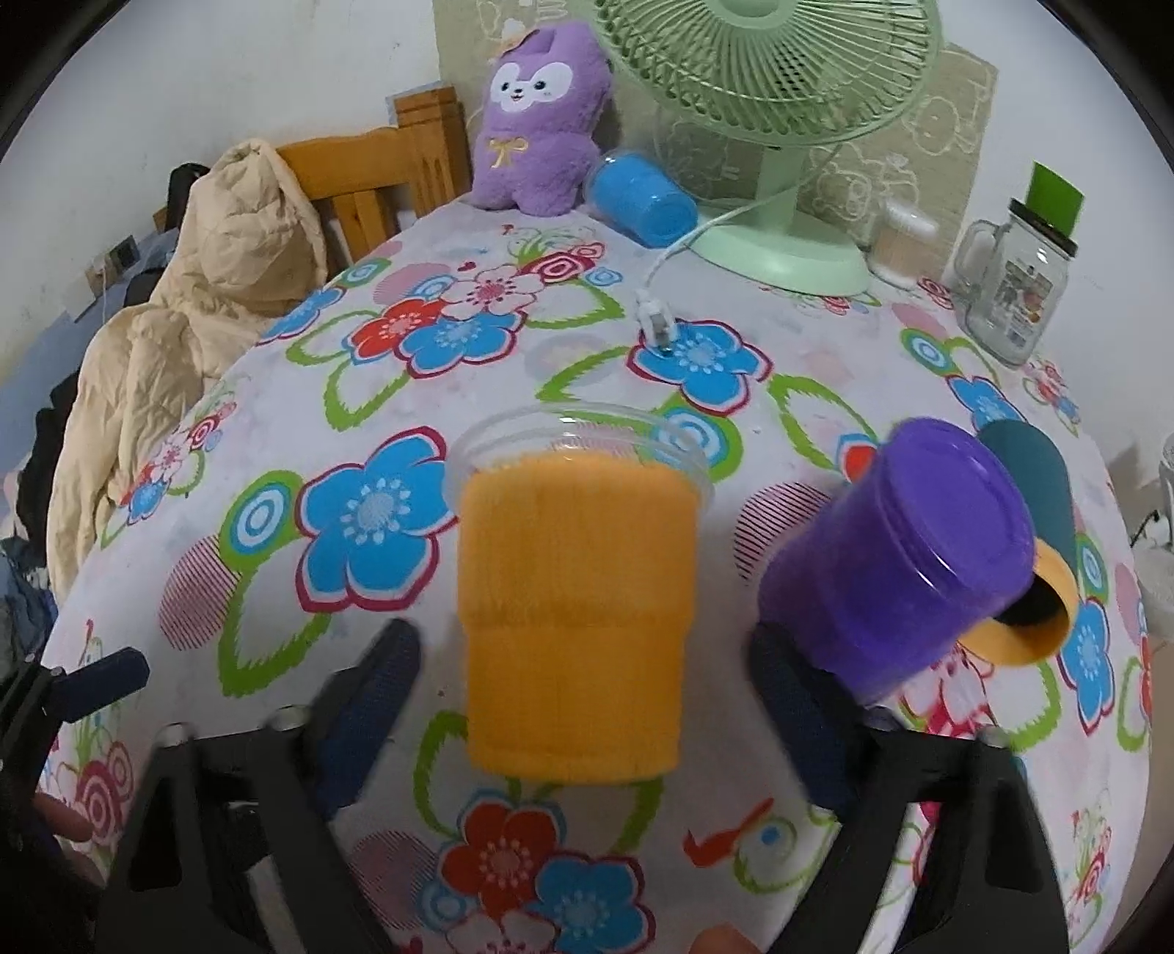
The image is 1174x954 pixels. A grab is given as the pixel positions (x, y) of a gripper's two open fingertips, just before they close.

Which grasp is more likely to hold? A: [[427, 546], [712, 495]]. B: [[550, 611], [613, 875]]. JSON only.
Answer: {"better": "A", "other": "finger_hits_object"}

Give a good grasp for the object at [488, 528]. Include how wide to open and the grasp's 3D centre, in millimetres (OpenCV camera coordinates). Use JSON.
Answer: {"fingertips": [[424, 636], [737, 635]], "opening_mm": 79, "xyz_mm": [-1, 34, 107]}

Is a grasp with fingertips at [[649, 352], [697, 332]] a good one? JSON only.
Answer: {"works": false, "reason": "slips"}

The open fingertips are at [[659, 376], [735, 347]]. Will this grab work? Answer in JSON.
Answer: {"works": false, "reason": "misses"}

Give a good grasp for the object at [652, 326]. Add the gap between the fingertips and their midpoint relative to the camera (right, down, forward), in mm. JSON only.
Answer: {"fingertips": [[610, 340], [685, 312]], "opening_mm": 56, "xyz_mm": [37, -100, 238]}

